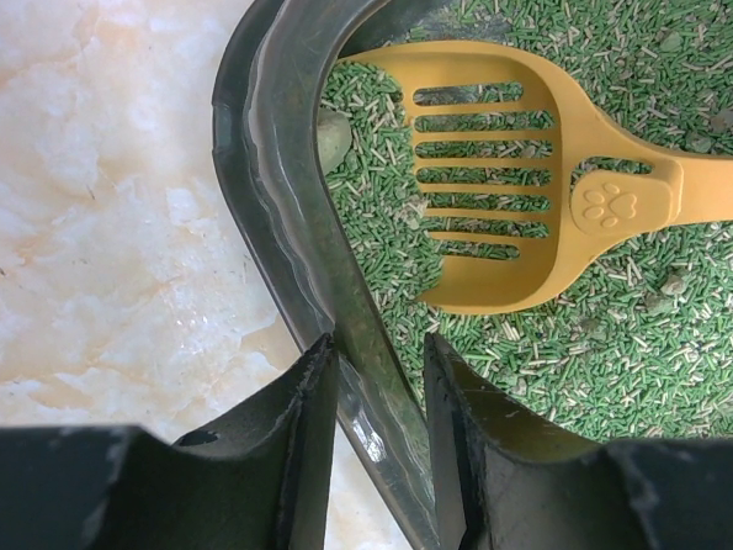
Query: The spot at (63,323) closer than 0.1m to the lens? (Y/N)
Result: N.
Query: I'd like the distance from the camera to the spot at (375,440). (Unit: m)
Result: 0.161
Query: Can you tell if the spot at (367,545) is more than 0.2m away from the camera? (Y/N)
Result: Y.
Query: Estimate the distance between the camera and the spot at (198,326). (Unit: m)
Result: 0.235
Query: How far off is the spot at (207,111) from whoever took this picture in m?
Result: 0.218
Query: How far is the spot at (235,290) from me, looking through this camera in m?
Result: 0.233
